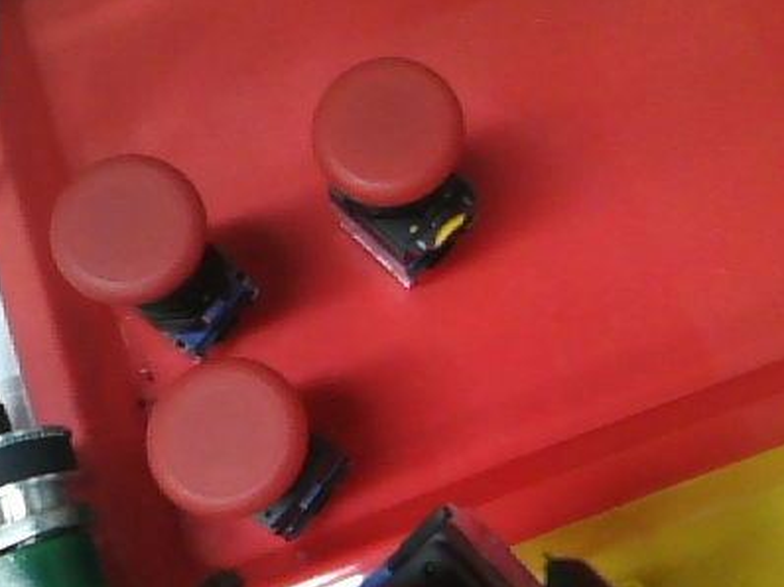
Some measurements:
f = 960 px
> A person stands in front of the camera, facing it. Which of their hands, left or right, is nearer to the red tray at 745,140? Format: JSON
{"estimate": "left"}
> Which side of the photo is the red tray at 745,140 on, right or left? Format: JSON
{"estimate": "right"}
